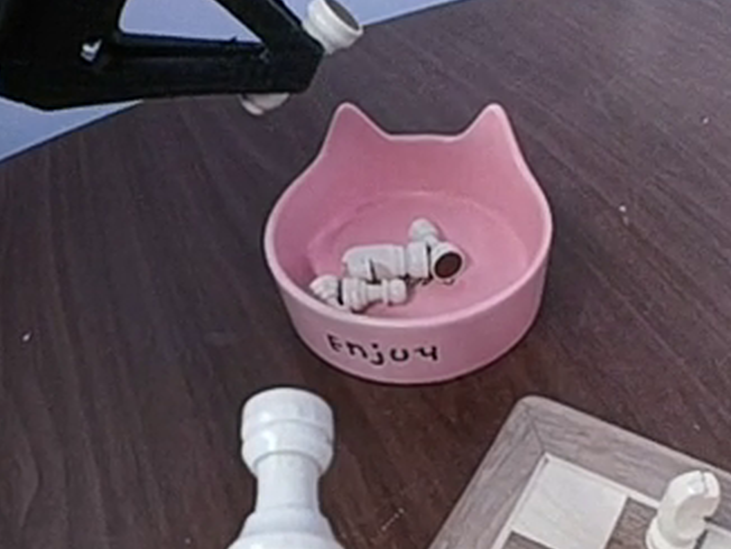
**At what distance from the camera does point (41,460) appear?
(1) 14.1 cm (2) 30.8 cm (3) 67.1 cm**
2

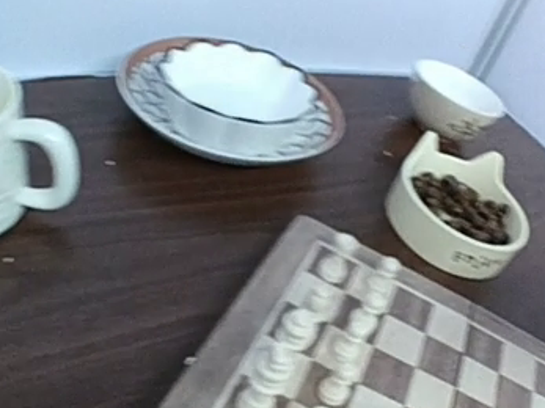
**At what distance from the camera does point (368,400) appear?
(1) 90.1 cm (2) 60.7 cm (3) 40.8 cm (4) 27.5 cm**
4

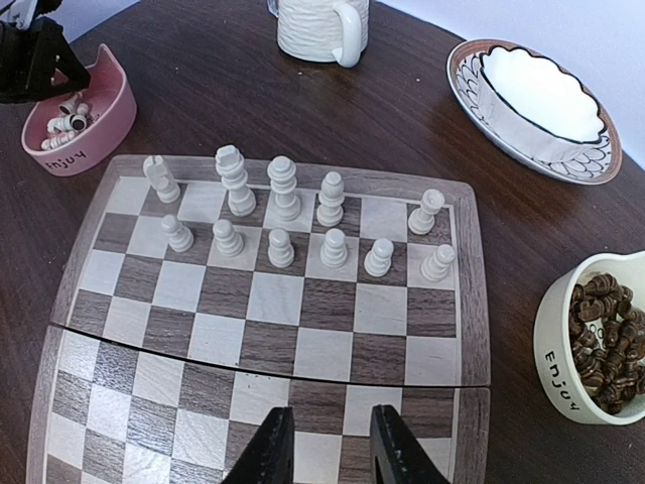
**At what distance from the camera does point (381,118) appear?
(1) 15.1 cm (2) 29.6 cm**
2

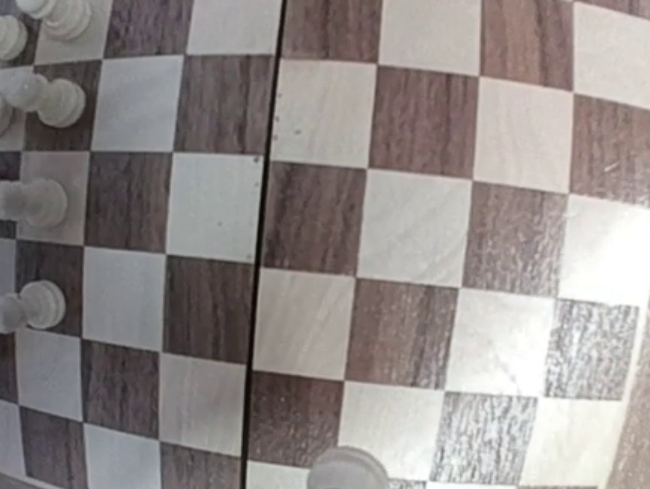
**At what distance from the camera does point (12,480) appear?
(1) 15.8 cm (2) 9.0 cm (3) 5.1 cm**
1

